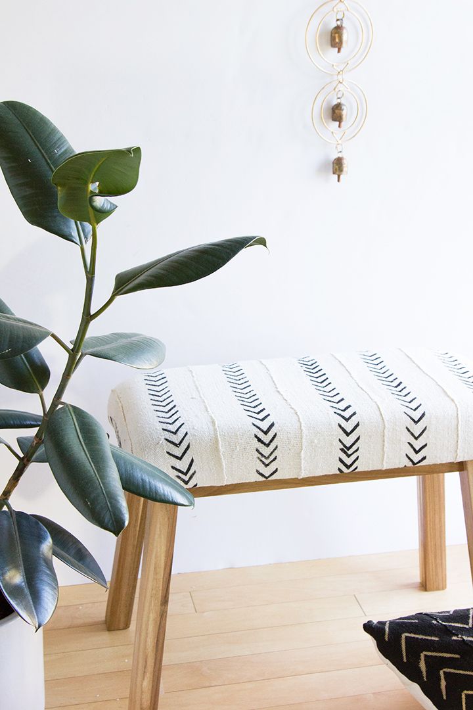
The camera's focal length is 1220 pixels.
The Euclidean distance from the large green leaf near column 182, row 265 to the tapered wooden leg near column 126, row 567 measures 0.75m.
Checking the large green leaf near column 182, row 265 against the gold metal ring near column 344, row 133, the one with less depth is the large green leaf.
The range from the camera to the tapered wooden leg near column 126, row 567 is 2.16m.
